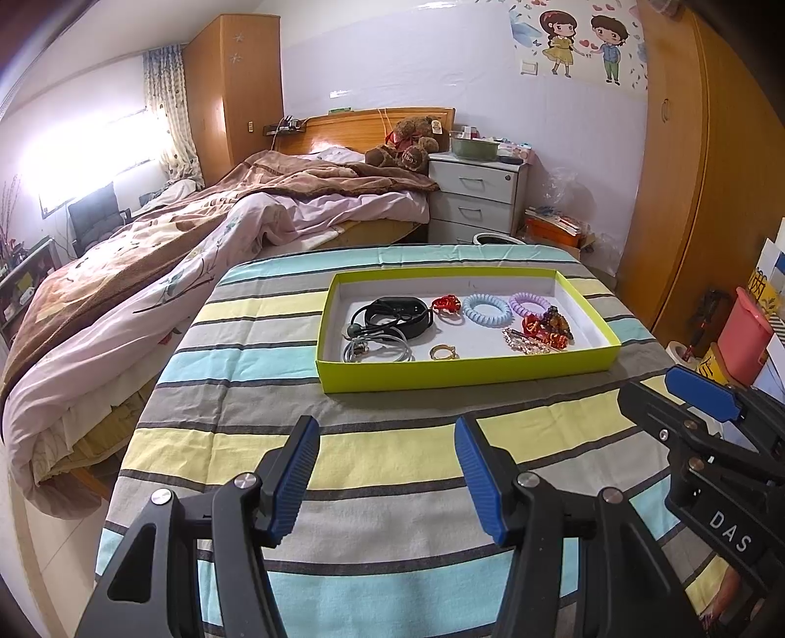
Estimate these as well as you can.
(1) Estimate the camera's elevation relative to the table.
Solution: Approx. 18.7 centimeters.
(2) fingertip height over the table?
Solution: Approx. 7.6 centimeters.
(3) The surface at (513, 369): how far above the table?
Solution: Approx. 1.9 centimeters.
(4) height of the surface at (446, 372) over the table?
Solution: Approx. 2.0 centimeters.
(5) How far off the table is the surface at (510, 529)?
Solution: Approx. 11.1 centimeters.
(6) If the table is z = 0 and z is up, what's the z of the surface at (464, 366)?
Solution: Approx. 2.6 centimeters.
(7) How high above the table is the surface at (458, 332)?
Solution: Approx. 0.0 centimeters.
